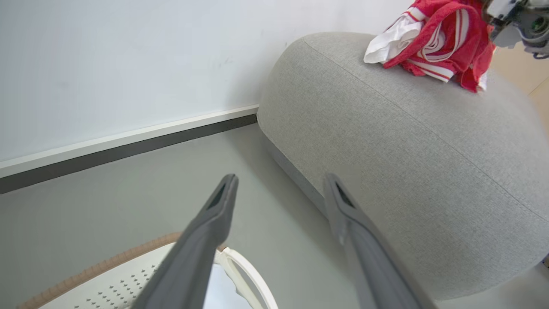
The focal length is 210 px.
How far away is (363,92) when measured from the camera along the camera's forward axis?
340mm

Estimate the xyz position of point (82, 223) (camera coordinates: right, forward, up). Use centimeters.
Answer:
(-35.9, 37.4, -11.1)

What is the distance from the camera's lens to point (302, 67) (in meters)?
0.397

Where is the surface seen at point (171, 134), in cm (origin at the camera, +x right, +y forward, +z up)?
(-26.3, 52.7, 7.4)

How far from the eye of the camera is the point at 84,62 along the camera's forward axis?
1.058ft

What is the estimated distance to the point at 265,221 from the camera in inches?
19.08

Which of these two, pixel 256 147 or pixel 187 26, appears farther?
pixel 256 147

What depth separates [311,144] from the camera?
41.9cm

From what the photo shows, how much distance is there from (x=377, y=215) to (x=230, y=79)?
456 millimetres

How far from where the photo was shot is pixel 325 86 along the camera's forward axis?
0.370m

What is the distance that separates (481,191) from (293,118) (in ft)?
1.033

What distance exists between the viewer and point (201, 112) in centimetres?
55.1

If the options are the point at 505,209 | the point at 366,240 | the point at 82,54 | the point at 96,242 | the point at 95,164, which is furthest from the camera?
the point at 95,164

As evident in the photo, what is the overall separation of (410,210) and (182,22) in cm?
50.3

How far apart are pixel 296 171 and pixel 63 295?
0.415 metres

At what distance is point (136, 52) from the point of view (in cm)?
36.1

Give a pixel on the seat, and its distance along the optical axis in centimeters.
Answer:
(407,141), 30.5 centimeters

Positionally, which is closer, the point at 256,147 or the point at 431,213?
the point at 431,213
